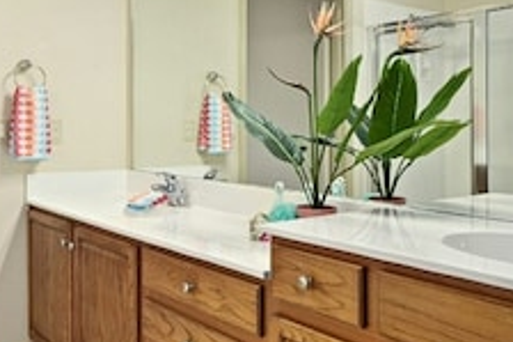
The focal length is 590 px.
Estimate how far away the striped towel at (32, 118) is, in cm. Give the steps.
Edge pixels: (29, 84), (29, 161)
Physical size ≈ 35.8 cm
Size in pixels = 161 − 84 = 77 px
Distance from the camera = focal length × physical size / size in pixels = 590 × 35.8 / 77 = 274.3 cm
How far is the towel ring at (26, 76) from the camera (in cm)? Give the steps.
Edge pixels: (5, 80), (47, 80)
Physical size ≈ 20.7 cm
Size in pixels = 47 − 5 = 42 px
Distance from the camera = focal length × physical size / size in pixels = 590 × 20.7 / 42 = 290.8 cm
